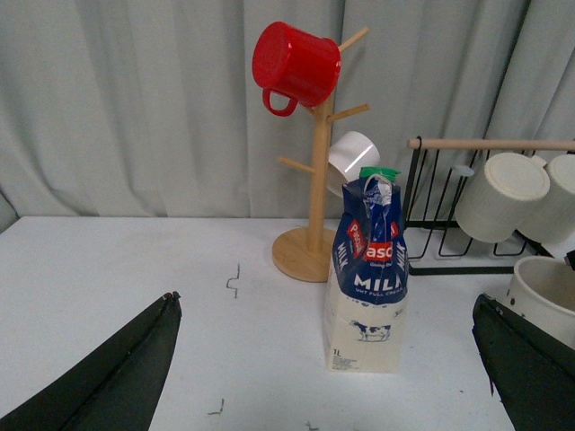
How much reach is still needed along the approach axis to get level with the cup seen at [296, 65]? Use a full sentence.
Along where the gripper points, the separation between its tips and the cup seen at [296, 65] is 297mm.
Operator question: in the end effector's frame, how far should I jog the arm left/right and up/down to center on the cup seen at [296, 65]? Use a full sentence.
In gripper coordinates, pointing the fingers straight at the cup seen at [296, 65] calls for a shift of 1mm to the right and 27mm up.
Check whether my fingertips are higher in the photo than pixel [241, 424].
Yes.
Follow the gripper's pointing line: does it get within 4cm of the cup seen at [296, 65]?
yes
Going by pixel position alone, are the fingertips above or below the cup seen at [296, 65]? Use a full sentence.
The fingertips appear below the cup seen at [296, 65] in the photo.
